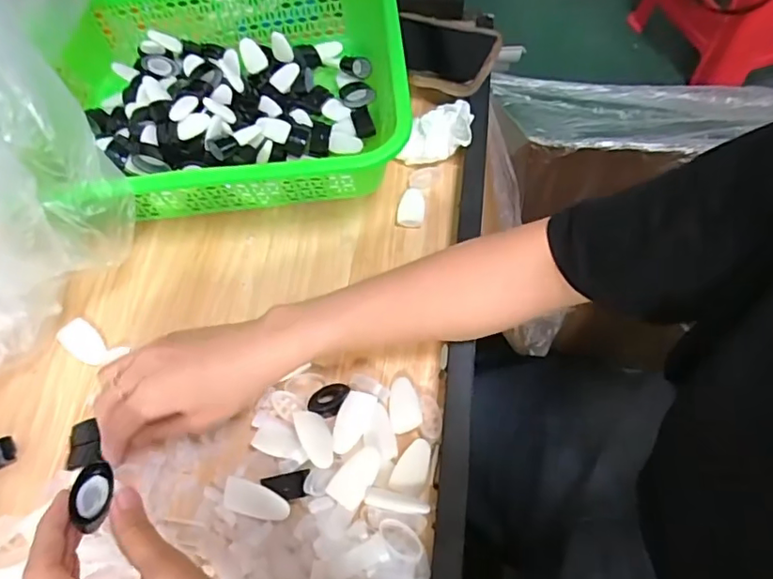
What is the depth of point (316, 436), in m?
0.386
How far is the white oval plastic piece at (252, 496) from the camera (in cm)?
37.0
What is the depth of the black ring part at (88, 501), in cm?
29.5
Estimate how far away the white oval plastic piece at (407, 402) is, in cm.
41.2
